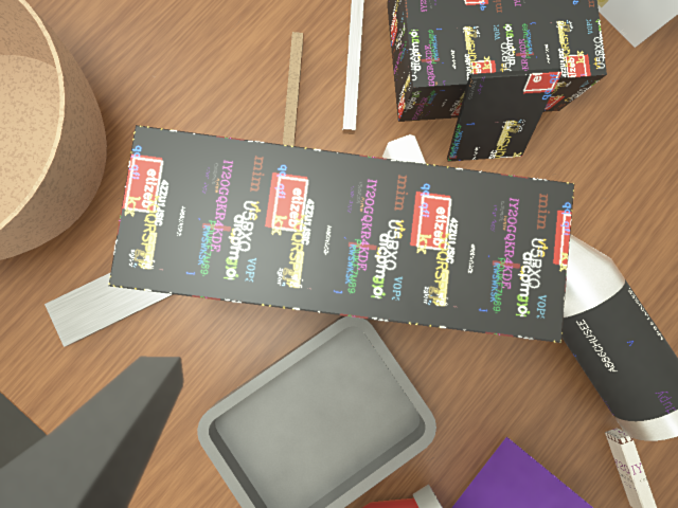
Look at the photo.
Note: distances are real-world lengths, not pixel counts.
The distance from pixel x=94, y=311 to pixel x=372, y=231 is 0.23m.
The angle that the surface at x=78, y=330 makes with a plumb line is 89 degrees.
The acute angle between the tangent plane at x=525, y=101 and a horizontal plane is 63 degrees.
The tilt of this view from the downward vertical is 5 degrees.
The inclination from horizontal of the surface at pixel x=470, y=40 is 0 degrees.
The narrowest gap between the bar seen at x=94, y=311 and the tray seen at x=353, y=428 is 0.08m.
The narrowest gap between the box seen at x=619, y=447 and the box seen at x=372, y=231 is 0.13m.
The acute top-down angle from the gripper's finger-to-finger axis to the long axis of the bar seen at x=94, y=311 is 27 degrees.
